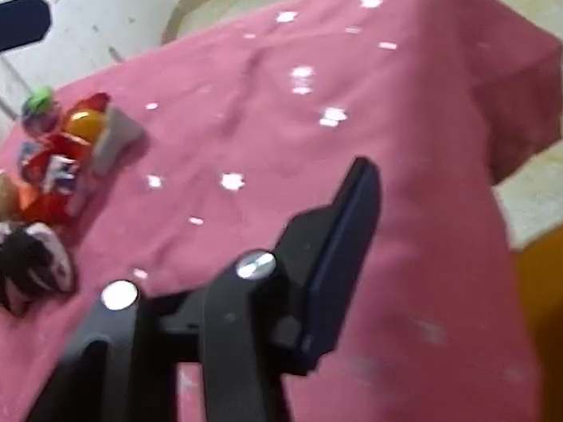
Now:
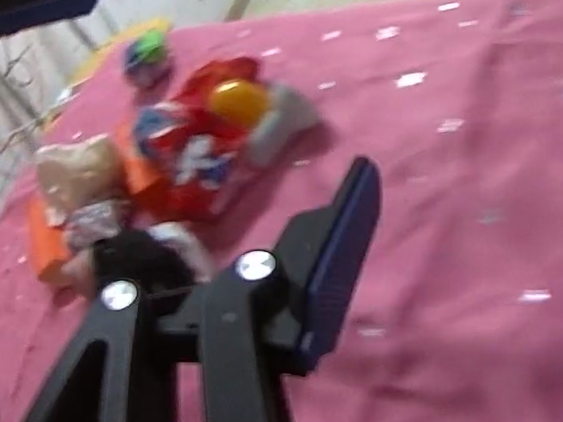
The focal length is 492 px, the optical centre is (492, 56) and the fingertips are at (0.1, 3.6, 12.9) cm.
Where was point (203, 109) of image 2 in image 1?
[60, 135]
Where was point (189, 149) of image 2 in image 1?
[49, 166]
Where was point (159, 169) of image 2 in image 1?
[37, 190]
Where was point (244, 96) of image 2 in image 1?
[89, 121]
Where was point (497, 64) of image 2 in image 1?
[256, 66]
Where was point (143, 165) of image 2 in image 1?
[28, 190]
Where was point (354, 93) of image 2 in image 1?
[168, 108]
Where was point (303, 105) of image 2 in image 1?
[128, 122]
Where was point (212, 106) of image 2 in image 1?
[67, 132]
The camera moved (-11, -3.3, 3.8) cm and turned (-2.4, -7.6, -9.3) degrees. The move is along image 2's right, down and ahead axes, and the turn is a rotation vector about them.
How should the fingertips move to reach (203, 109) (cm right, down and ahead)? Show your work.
In image 1: (60, 135)
Lens distortion: too large to triangulate
Depth by eye ≈ 24.2 cm
Right of the camera ≈ -16.3 cm
Down from the camera ≈ 3.0 cm
From the fingertips = (right, down, depth) - fingertips = (-16.3, 3.0, 24.2) - (0.1, 3.6, 12.9) = (-16.4, -0.6, 11.3) cm
Between the fingers? no
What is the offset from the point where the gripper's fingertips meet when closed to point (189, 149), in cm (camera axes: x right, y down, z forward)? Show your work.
In image 1: (49, 166)
Lens distortion: large, but it mostly cancels out here
With the camera's turn undone = (49, 166) rotated by (2.4, 7.6, 9.3) degrees = (148, 75)
Parallax in y = 75 - 149 = -74 px
Pixels from centre = 75 - 56 = 19 px
Depth = (focal length × move down - pixels from centre × move ahead) / parallax = (492 × (-3.3) - 19 × 3.8) / (-74) = (-1623.6 - 72.2) / (-74) = -1695.8 / (-74) = 22.9 cm
Right of the camera ≈ -16.7 cm
Down from the camera ≈ 5.1 cm
From the fingertips = (right, down, depth) - fingertips = (-16.7, 5.1, 22.9) - (0.1, 3.6, 12.9) = (-16.8, 1.5, 10.0) cm
Between the fingers? no
